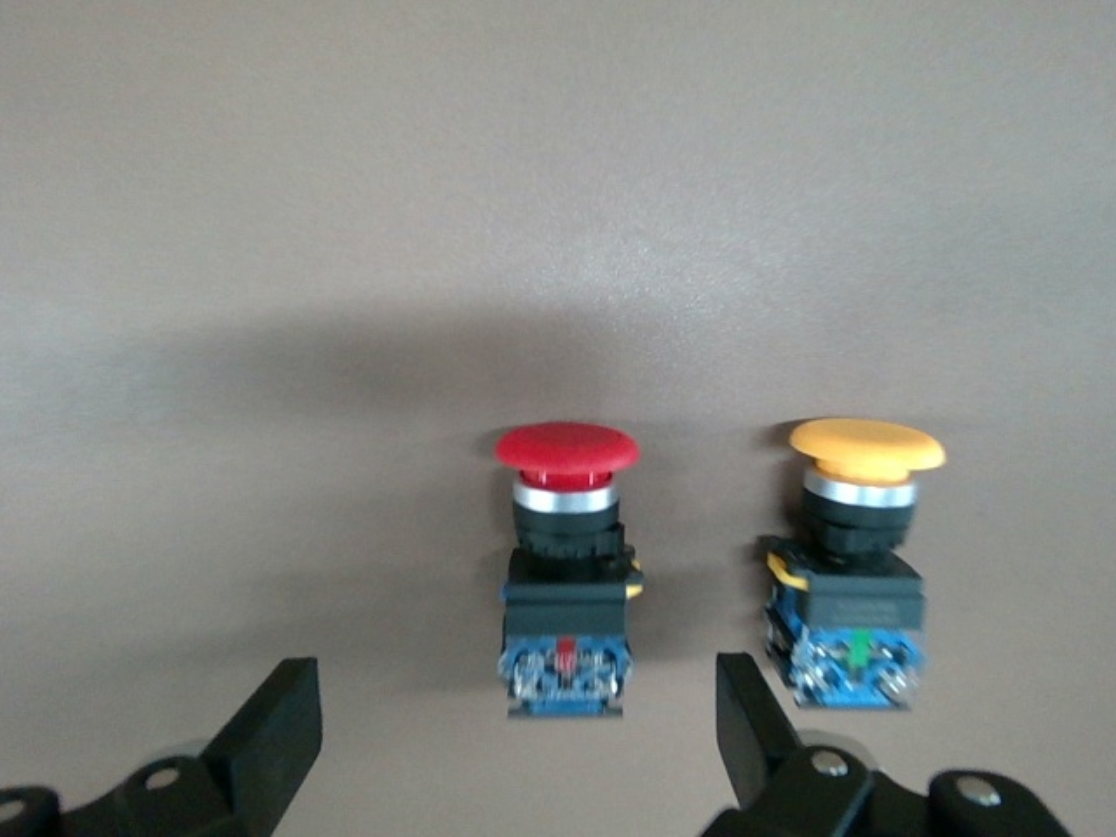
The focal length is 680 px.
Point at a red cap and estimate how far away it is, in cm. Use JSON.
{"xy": [555, 454], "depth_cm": 17.7}
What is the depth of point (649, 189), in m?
0.192
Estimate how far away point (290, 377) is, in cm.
19.7
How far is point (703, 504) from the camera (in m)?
0.207
